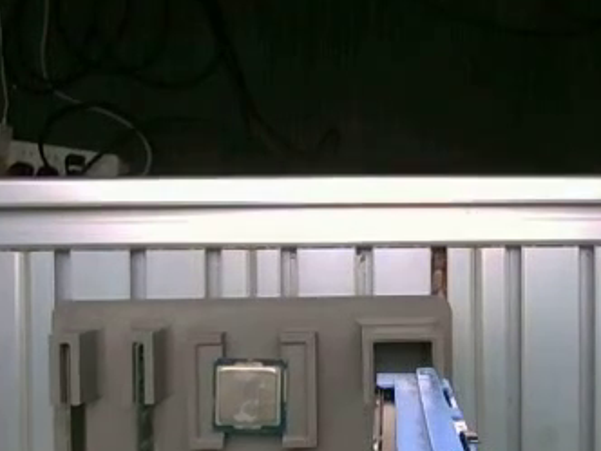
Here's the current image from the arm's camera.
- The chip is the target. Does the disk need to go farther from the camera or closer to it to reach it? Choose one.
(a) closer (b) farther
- (b)
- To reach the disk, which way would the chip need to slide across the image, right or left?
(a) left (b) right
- (b)
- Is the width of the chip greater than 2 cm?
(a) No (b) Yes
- (b)
